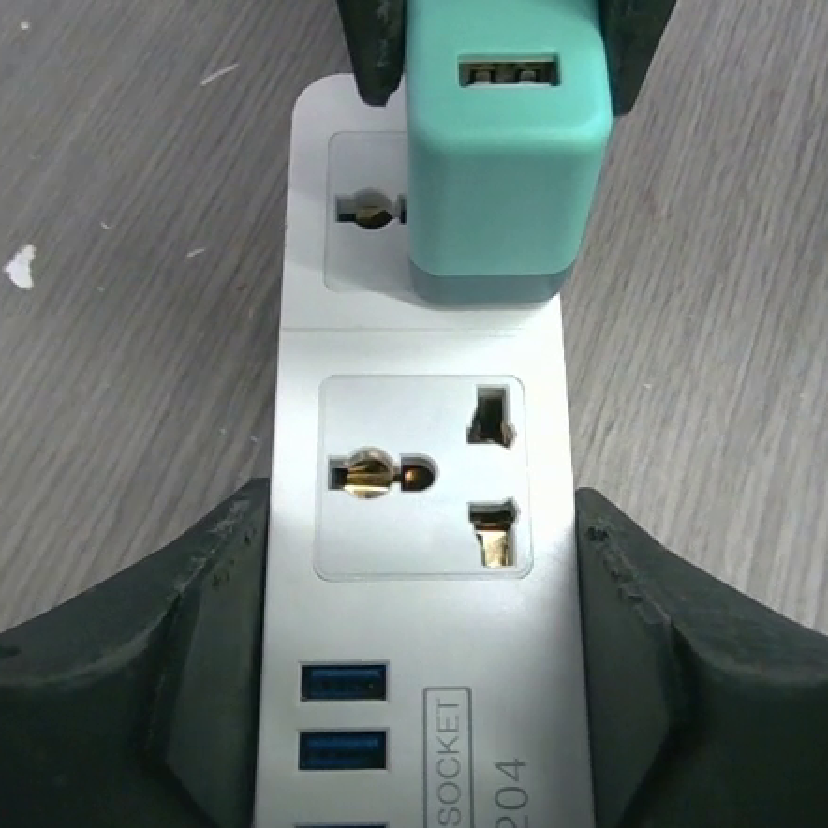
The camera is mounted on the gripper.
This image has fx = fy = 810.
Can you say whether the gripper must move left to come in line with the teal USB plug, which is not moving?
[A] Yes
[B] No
B
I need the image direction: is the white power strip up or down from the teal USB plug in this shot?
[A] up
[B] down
B
